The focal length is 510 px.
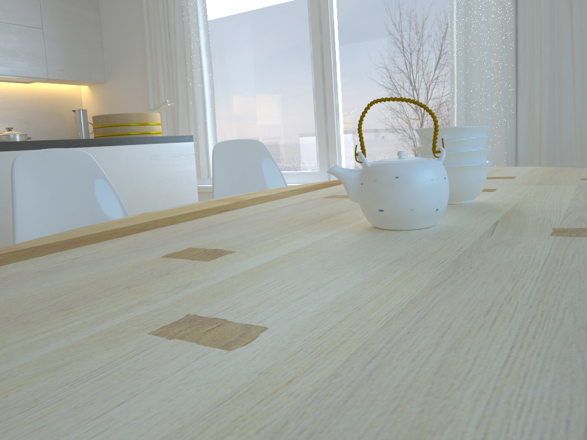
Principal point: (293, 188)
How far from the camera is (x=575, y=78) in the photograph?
9.12 feet

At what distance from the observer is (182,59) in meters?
4.24

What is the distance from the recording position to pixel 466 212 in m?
0.93

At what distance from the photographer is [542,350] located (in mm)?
341

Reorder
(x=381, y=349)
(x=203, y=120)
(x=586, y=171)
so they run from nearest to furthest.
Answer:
(x=381, y=349), (x=586, y=171), (x=203, y=120)

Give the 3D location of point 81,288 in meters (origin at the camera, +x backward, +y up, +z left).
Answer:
(-0.57, -0.11, 0.24)

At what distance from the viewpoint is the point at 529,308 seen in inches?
16.5

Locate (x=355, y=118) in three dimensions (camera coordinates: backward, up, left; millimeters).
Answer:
(-3672, 505, -450)

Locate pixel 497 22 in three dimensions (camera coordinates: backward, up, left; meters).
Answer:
(-2.93, 0.96, -1.18)

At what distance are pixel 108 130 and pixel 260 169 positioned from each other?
1066 millimetres

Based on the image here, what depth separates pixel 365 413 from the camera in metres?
0.28

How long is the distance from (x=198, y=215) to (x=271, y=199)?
0.27m

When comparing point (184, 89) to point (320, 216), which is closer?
point (320, 216)

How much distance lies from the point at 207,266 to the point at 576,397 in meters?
0.45

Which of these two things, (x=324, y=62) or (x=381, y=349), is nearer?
(x=381, y=349)

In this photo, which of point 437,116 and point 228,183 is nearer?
point 228,183

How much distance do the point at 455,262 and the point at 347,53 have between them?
10.7 ft

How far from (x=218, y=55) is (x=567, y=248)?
13.0 feet

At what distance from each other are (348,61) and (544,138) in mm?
1440

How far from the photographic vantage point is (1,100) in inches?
174

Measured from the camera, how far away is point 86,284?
0.59 metres

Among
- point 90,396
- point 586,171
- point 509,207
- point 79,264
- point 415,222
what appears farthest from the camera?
point 586,171

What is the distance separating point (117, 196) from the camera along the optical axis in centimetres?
163
